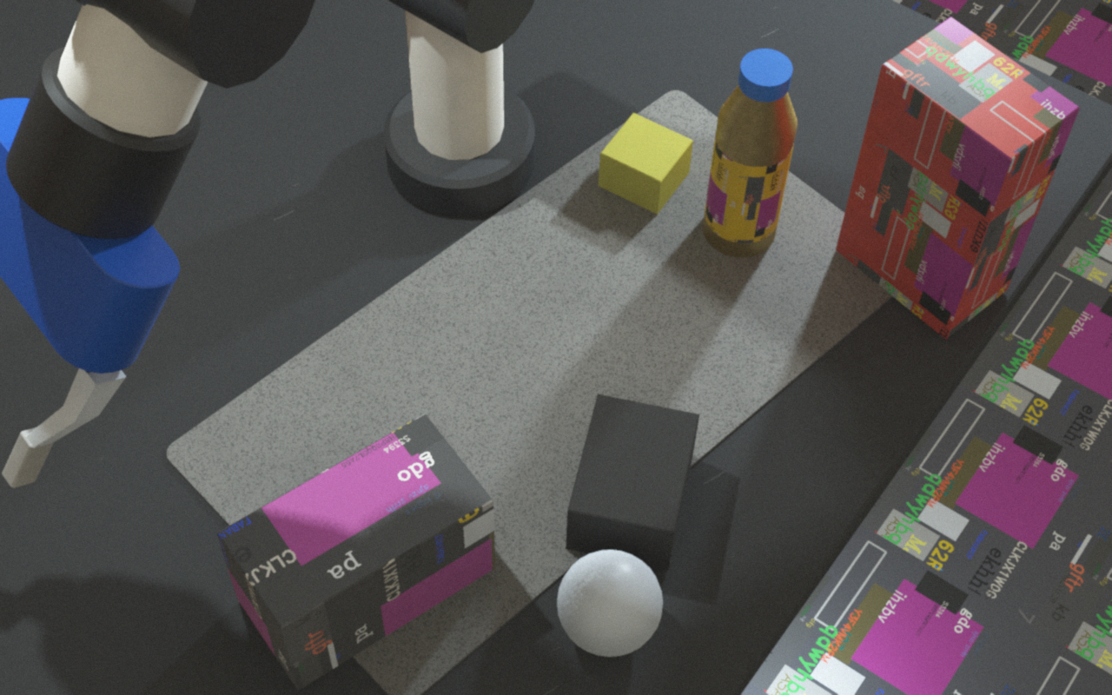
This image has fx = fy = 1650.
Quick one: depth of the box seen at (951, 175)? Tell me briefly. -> It's 36.7 inches away.
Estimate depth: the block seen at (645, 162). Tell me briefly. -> It's roughly 41.7 inches from the lens.
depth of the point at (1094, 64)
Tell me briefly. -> About 86.2 inches from the camera.
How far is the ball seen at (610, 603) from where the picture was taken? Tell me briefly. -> That's 33.9 inches.
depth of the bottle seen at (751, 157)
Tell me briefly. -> 38.6 inches.
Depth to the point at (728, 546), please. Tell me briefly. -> Somewhere near 37.1 inches.
